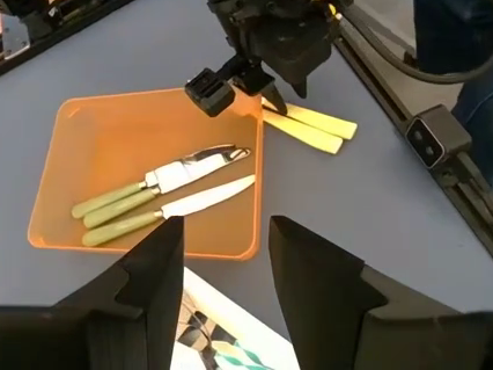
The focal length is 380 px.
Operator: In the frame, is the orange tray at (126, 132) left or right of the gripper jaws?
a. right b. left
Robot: b.
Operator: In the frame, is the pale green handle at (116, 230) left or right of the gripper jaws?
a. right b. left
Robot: b.
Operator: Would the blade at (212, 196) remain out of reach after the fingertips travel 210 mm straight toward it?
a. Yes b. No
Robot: a.
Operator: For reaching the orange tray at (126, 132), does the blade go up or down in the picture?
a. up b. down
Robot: a.
